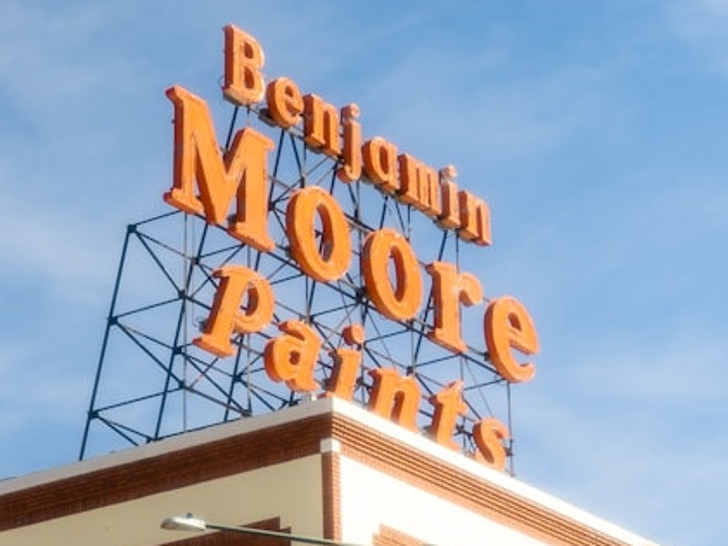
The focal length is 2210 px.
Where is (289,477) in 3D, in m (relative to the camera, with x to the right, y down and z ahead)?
(-1.21, 3.34, 35.95)

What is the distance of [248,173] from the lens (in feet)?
145

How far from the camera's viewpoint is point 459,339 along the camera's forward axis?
4898 cm

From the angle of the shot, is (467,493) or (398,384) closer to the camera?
(467,493)

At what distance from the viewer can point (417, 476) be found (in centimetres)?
3753

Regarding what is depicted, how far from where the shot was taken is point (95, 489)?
1488 inches

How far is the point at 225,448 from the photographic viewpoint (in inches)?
1446

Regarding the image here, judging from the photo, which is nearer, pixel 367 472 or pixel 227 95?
pixel 367 472

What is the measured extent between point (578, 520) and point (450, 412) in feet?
23.5

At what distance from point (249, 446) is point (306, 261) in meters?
8.78

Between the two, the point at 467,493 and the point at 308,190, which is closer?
the point at 467,493

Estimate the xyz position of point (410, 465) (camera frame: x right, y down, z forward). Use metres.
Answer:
(0.79, 3.27, 37.44)

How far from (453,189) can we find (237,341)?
11.0 meters

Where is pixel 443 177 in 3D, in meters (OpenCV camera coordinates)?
(1.86, -2.24, 51.80)

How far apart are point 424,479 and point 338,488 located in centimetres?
260

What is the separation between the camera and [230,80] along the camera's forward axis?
1785 inches

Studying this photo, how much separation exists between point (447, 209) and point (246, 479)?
16.2m

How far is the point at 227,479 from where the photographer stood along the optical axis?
3664 centimetres

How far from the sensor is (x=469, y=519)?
3845cm

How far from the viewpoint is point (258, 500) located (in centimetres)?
3618

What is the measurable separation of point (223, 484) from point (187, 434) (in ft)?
3.84
